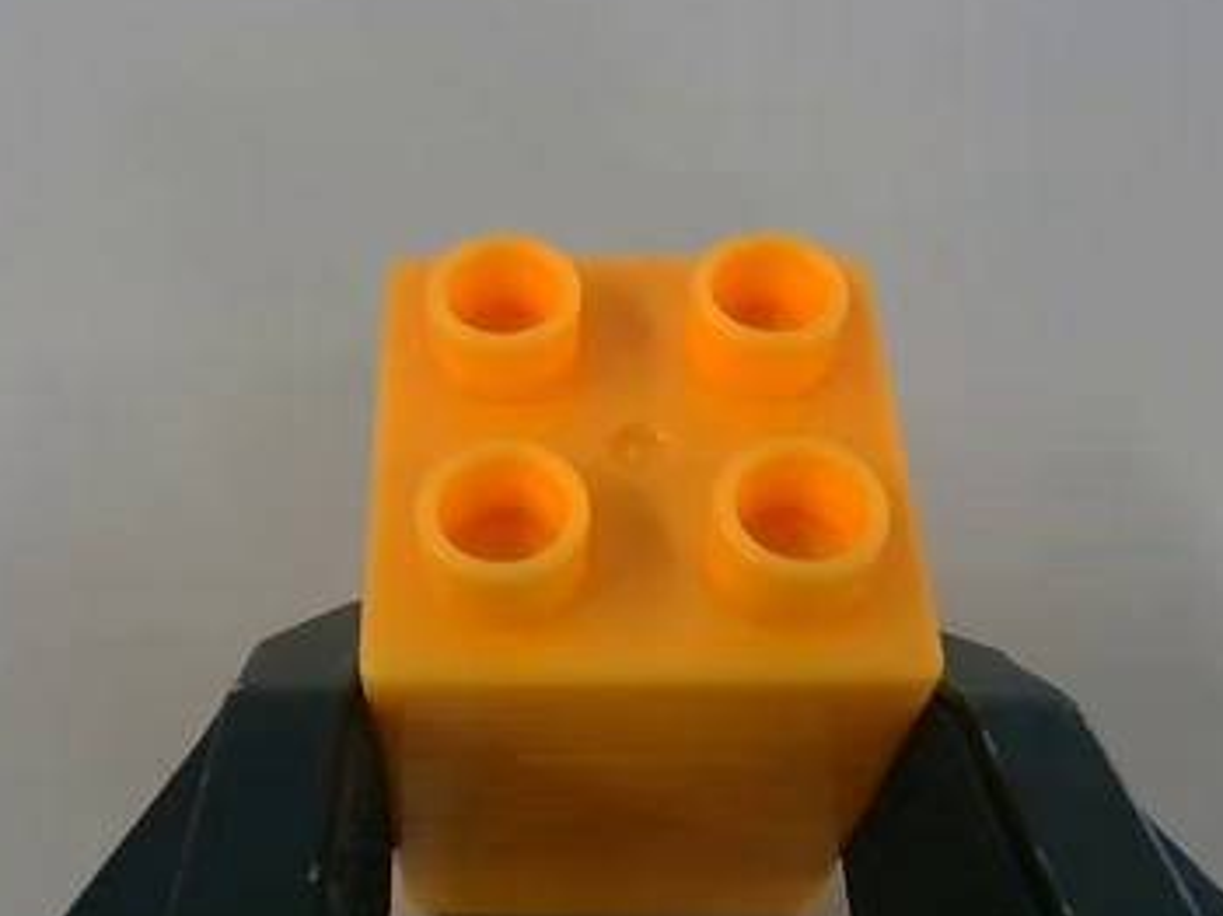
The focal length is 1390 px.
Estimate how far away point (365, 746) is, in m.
0.077
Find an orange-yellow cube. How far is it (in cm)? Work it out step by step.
Pixel: (644, 564)
Edge pixels: (368, 578), (927, 578)
Apparent size = 927 - 368 = 559 px
True size ≈ 3.1 cm
Depth = focal length × true size / apparent size = 1390 × 3.1 / 559 = 7.7 cm
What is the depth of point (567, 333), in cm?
8.3
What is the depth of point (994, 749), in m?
0.072
